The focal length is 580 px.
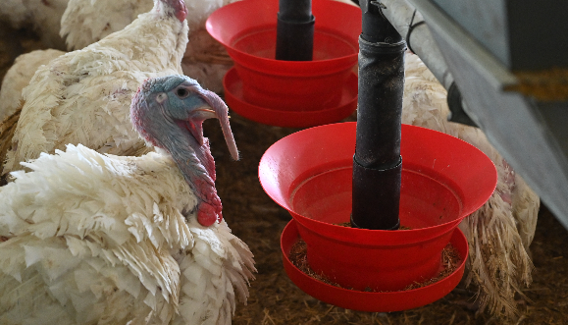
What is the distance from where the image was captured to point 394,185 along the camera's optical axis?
57.9 inches

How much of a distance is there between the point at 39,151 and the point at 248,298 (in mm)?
1041

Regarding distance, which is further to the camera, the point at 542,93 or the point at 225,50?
the point at 225,50

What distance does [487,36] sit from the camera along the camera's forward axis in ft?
1.93

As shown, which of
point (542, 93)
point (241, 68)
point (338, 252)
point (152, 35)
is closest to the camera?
point (542, 93)

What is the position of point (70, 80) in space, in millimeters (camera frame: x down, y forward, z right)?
(-333, 2352, -863)

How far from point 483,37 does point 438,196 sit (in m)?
1.12

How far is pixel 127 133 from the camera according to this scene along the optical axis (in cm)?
224

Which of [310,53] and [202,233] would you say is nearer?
[202,233]

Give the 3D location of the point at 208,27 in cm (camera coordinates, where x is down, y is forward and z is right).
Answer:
(-51, 216, -28)

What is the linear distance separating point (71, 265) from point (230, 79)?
122 centimetres

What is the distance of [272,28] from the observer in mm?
2557

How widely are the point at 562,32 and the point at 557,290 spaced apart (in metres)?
2.29

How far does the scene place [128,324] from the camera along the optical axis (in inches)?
60.2

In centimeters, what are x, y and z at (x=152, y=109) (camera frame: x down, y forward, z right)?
(-16, 174, -39)

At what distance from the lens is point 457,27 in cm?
66

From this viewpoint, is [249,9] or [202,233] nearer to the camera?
[202,233]

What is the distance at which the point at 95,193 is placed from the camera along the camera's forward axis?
158cm

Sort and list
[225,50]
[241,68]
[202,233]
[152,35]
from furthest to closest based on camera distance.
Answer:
[225,50], [152,35], [241,68], [202,233]

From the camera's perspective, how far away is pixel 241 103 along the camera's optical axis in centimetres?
217

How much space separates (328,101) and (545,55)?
1.66 meters

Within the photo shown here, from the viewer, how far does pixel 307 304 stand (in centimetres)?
248

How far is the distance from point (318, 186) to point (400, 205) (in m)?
0.28
